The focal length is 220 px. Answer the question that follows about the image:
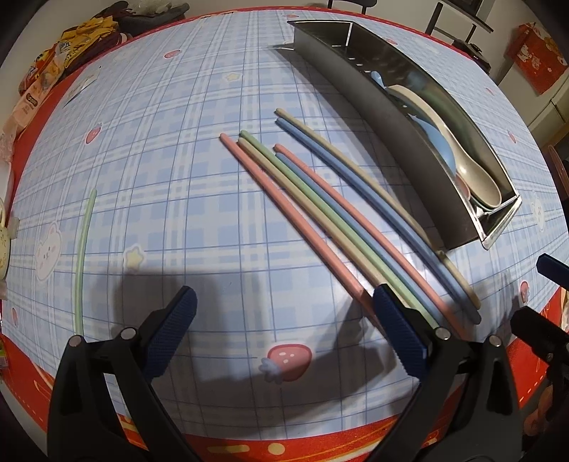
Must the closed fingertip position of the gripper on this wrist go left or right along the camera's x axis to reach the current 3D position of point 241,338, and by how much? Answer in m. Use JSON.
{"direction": "left", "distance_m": 0.024}

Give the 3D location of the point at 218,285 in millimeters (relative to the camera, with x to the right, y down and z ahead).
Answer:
(-38, 33, 119)

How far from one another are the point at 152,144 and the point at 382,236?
7.46 inches

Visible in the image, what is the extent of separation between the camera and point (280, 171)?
14.1 cm

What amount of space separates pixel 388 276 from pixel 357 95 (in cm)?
14.4

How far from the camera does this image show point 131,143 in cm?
15.3

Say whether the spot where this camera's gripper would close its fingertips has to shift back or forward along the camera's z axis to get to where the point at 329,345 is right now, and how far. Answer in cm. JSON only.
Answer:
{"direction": "back", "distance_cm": 2.1}

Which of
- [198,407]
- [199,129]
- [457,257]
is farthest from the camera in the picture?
[199,129]

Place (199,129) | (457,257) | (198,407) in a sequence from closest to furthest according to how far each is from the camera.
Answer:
1. (198,407)
2. (457,257)
3. (199,129)

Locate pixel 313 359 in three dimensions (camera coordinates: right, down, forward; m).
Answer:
(0.016, 0.074, 0.107)

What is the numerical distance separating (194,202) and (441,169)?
0.159 meters

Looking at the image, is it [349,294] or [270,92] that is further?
[270,92]

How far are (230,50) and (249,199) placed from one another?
221mm

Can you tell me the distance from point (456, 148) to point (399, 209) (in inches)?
3.41

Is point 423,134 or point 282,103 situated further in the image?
point 282,103

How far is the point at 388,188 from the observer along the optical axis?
142mm

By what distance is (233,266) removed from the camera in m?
0.123

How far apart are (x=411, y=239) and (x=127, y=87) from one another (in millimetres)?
351

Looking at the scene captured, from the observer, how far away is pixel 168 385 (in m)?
0.097

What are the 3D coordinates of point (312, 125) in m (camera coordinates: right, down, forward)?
(0.022, -0.080, 0.158)

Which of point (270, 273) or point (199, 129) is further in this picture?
point (199, 129)

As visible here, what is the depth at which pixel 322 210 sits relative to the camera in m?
0.132

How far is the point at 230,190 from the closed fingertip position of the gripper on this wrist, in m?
0.069

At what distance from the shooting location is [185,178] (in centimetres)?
14.1

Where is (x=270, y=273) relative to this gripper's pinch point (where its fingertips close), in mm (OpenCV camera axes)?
(-8, -9, -8)

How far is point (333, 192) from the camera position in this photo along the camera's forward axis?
136mm

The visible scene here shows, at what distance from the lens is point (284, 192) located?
5.43 inches
